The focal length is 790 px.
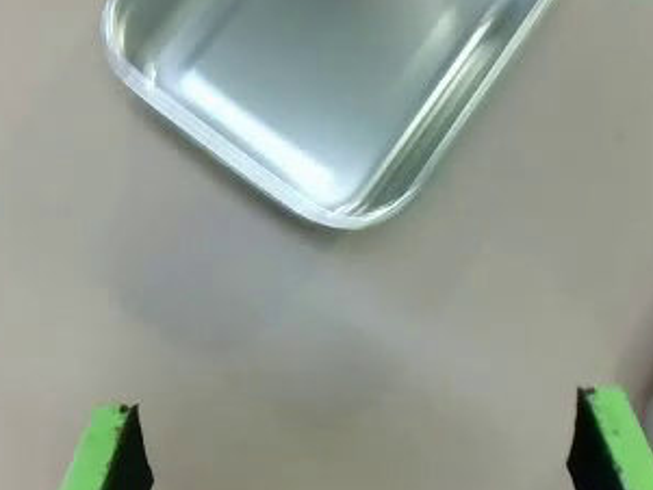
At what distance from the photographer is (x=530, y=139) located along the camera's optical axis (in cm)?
33.3

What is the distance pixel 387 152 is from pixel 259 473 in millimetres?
139

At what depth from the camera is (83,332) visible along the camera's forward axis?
0.29m

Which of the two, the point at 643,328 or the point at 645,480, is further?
the point at 643,328

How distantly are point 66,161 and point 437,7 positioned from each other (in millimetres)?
171

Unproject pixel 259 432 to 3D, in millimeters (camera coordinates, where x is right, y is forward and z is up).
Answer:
(-26, 301, -74)

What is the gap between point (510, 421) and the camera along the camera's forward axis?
318 mm

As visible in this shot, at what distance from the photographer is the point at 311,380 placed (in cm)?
30.6

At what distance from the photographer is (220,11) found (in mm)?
315

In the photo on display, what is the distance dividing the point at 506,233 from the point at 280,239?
96 millimetres

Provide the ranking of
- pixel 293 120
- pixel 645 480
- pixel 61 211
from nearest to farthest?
pixel 645 480 → pixel 61 211 → pixel 293 120

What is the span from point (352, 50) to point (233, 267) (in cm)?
10.4

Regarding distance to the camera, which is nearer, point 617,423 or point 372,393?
point 617,423

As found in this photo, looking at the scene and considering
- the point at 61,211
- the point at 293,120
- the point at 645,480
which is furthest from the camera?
the point at 293,120

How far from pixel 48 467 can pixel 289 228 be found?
13.5cm

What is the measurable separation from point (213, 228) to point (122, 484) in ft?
0.58

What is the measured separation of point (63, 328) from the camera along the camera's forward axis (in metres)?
0.29

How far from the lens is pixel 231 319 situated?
0.996ft

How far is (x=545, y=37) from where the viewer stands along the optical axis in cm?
34.0

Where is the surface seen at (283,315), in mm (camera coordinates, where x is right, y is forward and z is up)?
(-17, 307, -28)

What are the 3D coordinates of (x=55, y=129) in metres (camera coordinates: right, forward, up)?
(-0.109, 0.299, 0.046)

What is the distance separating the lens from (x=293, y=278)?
1.015ft

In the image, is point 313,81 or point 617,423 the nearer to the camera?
point 617,423
